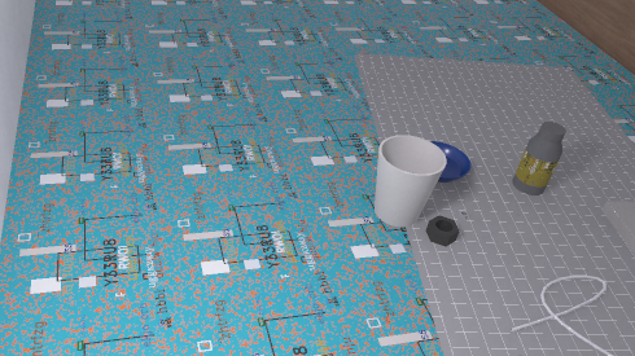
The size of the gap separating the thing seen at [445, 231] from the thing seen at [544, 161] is 14 cm.
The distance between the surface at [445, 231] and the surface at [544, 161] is 17 cm.
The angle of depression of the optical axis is 38°.
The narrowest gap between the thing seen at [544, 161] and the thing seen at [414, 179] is 15 cm.
